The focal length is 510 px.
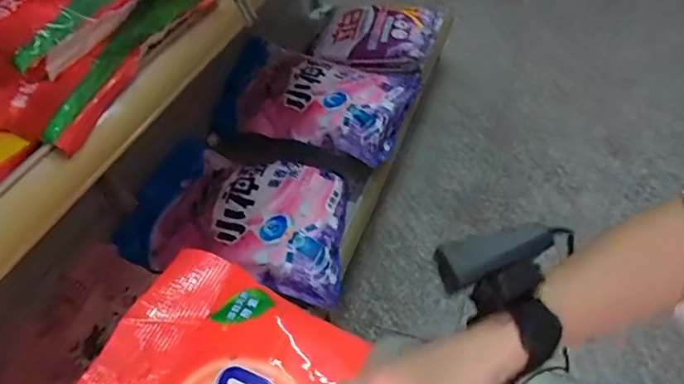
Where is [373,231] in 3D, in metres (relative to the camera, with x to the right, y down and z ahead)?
(0.066, 0.082, 1.068)

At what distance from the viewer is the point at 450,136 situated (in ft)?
4.422

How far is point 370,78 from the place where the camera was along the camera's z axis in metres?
1.140

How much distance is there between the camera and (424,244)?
1.044m

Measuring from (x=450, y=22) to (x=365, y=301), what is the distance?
2.715 feet

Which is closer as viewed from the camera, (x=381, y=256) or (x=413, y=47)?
(x=381, y=256)

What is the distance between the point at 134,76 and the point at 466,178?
89.4cm

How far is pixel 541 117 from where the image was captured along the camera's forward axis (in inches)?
54.64

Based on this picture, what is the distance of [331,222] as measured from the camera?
0.865 metres

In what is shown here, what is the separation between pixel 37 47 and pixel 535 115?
1.272 metres

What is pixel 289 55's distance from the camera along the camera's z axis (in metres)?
1.093

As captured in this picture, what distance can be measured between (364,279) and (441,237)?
186 millimetres

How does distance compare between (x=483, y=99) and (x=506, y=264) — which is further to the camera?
(x=483, y=99)

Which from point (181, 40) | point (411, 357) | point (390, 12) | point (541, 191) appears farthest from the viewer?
point (390, 12)

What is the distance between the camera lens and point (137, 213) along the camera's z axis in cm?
87.4

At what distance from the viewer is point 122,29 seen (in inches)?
16.06

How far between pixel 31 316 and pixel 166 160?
0.372 metres

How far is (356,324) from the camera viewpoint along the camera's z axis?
3.125 ft

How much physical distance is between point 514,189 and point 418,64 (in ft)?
1.185

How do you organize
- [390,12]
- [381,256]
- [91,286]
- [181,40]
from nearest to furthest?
[181,40] → [91,286] → [381,256] → [390,12]

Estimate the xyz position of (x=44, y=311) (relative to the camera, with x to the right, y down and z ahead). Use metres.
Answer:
(-0.447, 0.180, 0.771)

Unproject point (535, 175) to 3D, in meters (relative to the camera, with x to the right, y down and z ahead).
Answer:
(0.445, -0.039, 1.182)

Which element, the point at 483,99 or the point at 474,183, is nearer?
the point at 474,183
